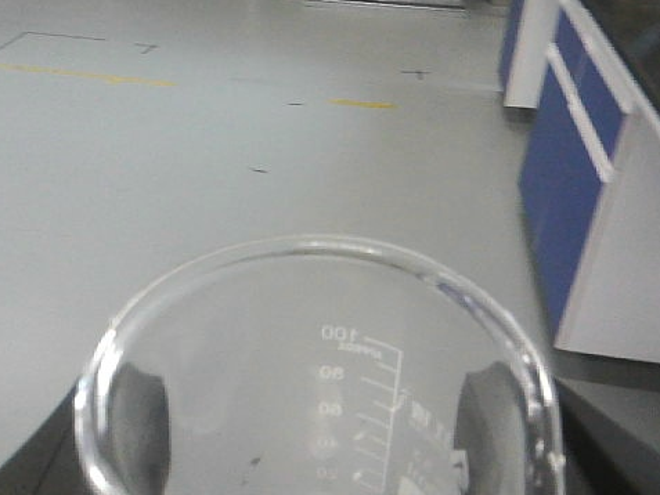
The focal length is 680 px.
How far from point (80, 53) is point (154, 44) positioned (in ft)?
1.177

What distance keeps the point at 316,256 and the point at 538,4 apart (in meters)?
2.721

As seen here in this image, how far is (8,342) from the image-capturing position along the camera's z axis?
161.6 cm

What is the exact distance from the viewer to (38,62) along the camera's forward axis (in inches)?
122.29

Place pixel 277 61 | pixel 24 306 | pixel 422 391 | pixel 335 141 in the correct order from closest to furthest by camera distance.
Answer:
1. pixel 422 391
2. pixel 24 306
3. pixel 335 141
4. pixel 277 61

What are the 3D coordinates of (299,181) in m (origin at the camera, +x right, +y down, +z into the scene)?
(-0.105, -0.225, 2.342)

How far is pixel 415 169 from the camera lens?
8.137 ft

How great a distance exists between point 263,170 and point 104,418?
2.324 meters

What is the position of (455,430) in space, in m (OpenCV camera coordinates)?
(0.021, 0.030, 0.114)

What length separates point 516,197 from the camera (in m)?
2.360

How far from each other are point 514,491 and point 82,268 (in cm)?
190.1

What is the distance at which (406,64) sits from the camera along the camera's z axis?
3.402 metres

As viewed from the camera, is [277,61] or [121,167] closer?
[121,167]

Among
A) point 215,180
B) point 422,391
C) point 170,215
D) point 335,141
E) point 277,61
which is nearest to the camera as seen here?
point 422,391

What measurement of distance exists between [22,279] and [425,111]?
1.786 meters

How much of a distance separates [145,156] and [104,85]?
0.712 meters

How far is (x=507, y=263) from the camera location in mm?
2030

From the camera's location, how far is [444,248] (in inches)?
81.38

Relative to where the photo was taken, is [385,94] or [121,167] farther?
[385,94]

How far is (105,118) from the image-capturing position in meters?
2.662

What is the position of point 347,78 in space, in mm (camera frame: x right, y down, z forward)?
(83, -791, 3192)

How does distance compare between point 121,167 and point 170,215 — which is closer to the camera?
point 170,215

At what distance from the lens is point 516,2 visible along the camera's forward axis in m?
2.763
